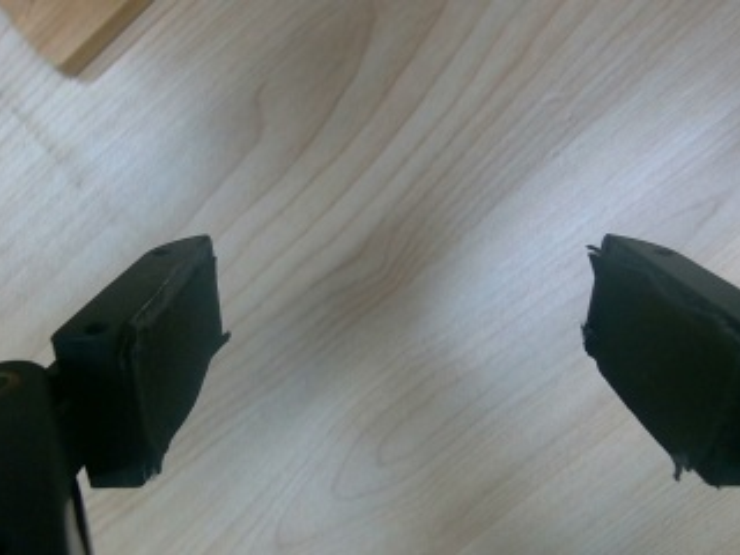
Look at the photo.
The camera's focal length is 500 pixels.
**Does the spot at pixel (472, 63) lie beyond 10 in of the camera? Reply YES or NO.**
NO

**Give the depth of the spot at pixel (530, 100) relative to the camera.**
17.2 cm from the camera.

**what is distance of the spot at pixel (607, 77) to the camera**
Looks like 17.1 cm.

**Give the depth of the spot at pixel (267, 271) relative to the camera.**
The spot at pixel (267, 271) sits about 17.9 cm away.

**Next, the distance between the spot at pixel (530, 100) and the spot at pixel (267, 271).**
It's about 10.9 cm.

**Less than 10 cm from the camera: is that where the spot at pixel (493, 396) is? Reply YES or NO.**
NO

